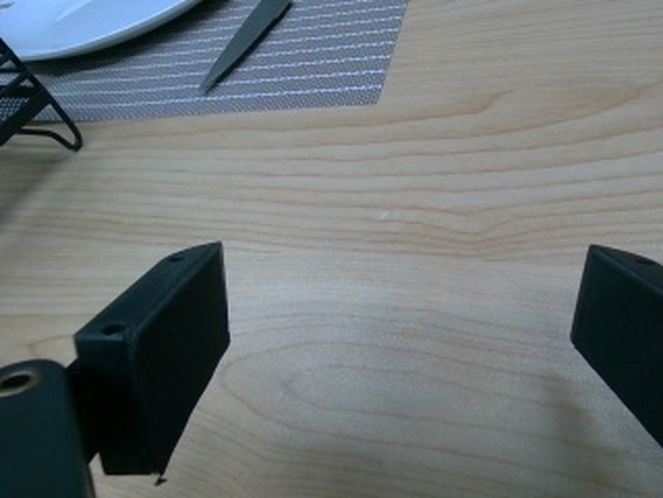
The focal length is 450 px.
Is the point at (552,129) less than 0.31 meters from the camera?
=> Yes
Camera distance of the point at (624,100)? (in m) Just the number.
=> 0.159
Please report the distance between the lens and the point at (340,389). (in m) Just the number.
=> 0.122
